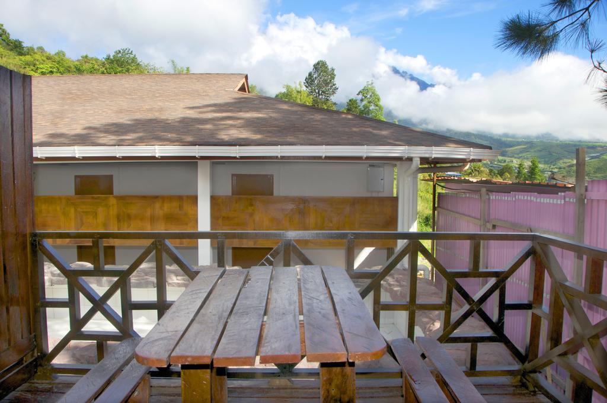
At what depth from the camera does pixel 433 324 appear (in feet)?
20.7

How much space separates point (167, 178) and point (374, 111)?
31789 millimetres

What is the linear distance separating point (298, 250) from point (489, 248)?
480cm

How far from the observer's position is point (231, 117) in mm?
7934

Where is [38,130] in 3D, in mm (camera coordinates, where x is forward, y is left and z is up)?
(7219, 5052, 1349)

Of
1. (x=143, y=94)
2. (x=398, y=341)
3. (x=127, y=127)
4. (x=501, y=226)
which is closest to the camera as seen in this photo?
(x=398, y=341)

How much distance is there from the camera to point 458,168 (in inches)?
292

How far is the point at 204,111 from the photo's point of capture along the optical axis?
27.5ft

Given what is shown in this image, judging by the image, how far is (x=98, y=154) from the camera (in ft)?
20.5

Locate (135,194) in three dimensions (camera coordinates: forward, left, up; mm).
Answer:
(8164, 3620, 160)

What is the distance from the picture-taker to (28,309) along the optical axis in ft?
7.98

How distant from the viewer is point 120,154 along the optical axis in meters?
6.24

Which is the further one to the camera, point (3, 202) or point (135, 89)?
point (135, 89)

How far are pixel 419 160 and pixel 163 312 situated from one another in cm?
566

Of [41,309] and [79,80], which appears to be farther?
[79,80]

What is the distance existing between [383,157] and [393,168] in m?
1.53

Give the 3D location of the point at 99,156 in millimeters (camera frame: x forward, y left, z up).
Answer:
(6266, 3376, 750)

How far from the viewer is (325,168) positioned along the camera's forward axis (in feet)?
25.8

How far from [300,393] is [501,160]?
48.5 metres

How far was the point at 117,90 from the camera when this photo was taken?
33.4 ft

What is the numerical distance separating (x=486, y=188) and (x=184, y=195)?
5.33 m

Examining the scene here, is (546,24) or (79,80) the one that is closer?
(546,24)

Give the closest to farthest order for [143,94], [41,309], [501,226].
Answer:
[41,309] < [501,226] < [143,94]
